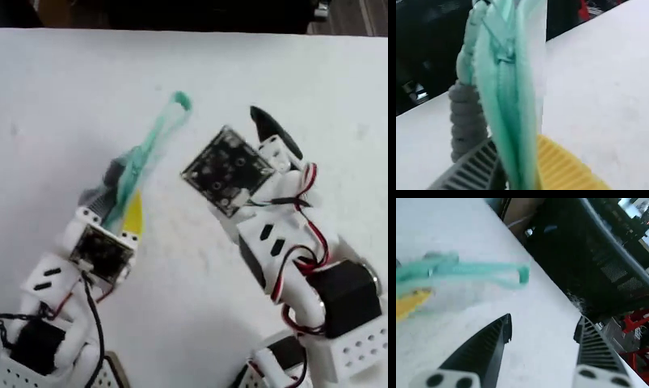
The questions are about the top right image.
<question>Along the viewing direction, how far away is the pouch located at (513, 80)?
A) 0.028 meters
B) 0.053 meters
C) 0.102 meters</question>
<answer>C) 0.102 meters</answer>
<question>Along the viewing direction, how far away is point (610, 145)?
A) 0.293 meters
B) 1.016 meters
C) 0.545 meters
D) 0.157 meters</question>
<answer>A) 0.293 meters</answer>
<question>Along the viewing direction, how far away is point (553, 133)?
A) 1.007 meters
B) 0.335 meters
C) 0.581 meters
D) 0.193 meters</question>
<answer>B) 0.335 meters</answer>
